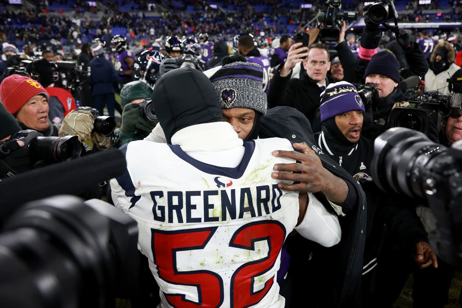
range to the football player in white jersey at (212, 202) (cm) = 169
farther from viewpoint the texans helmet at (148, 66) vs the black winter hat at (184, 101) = texans helmet
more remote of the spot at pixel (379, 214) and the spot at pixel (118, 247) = spot at pixel (379, 214)
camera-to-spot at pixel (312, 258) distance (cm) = 227
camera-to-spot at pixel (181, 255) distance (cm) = 171
